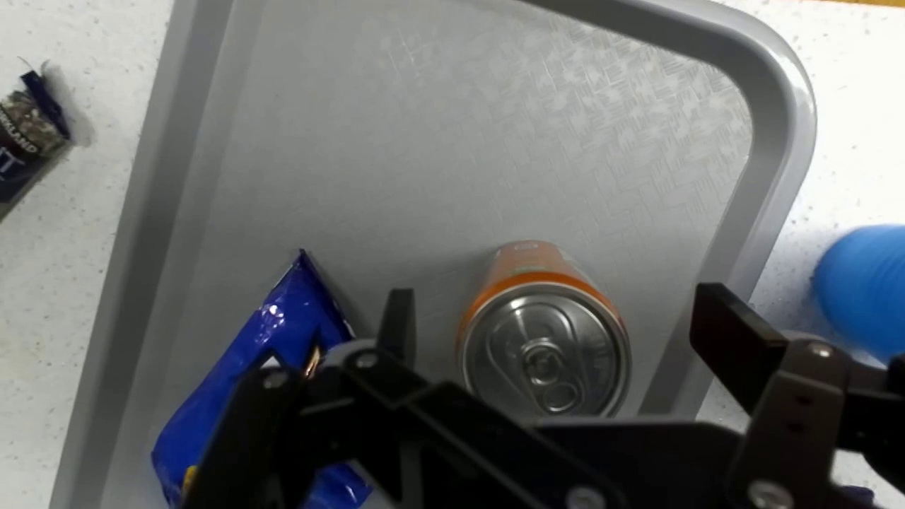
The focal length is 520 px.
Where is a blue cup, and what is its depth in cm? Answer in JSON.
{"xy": [865, 290], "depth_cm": 21.1}
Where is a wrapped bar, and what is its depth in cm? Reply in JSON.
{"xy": [24, 134], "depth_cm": 26.8}
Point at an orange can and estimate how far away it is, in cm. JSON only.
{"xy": [544, 339], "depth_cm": 16.0}
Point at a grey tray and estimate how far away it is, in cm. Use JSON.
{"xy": [460, 156], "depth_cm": 25.9}
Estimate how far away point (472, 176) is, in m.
0.259
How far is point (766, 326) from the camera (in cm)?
12.7
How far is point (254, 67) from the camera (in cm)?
26.5
